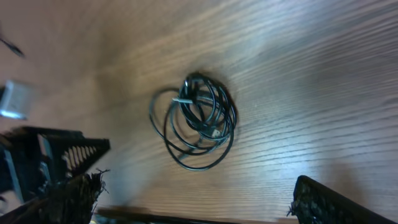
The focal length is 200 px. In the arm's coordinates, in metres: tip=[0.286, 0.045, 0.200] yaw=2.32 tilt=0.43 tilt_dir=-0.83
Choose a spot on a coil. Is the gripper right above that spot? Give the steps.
Coil: at (196, 121)
Going straight down, the gripper lands at: (263, 79)
Gap right in the picture ≈ -0.085 m
Gap up in the picture ≈ -0.069 m
Picture right, in the arm's axes = (cos(yaw), sin(yaw)) = (cos(2.32), sin(2.32)) = (-0.681, 0.732)
Picture up, in the arm's axes = (-sin(yaw), cos(yaw)) = (-0.732, -0.681)
Move = gap right × picture right + gap up × picture up = -0.085 × (-0.681, 0.732) + (-0.069) × (-0.732, -0.681) = (0.108, -0.015) m
Target = tip + move = (0.286, 0.045) + (0.108, -0.015) = (0.394, 0.030) m
Distance to move = √(0.108² + (-0.015)²) = 0.109 m
Lined up (within 0.02 m)? 0.109 ≥ 0.02, so no
